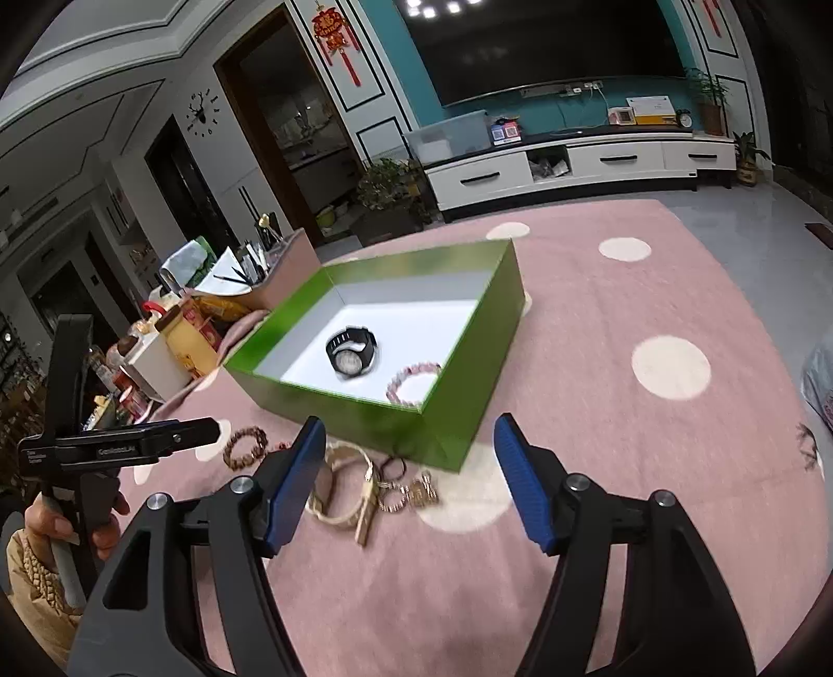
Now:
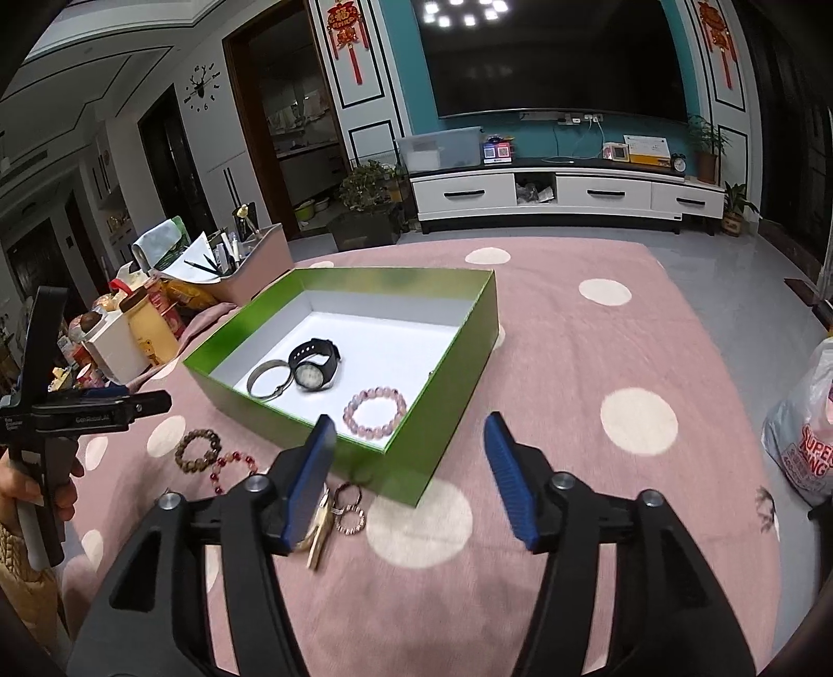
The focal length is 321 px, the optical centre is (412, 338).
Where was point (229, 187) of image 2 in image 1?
[247, 204]
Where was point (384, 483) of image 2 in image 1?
[426, 453]
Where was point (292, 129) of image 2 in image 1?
[300, 140]
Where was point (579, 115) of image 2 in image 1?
[579, 85]
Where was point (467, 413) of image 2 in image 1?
[502, 377]
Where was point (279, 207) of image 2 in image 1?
[300, 216]
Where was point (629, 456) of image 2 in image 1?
[664, 402]
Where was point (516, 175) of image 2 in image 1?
[527, 153]
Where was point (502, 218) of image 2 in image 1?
[521, 198]
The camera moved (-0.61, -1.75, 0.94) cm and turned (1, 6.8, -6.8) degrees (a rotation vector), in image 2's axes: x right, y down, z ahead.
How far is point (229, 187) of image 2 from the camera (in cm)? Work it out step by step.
Match in image 1: (247, 204)
Lens distortion: too large to triangulate
Depth ≈ 240.2 cm
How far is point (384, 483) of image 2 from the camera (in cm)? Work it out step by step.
Match in image 1: (426, 453)
Lens distortion: too large to triangulate
Depth ≈ 18.6 cm
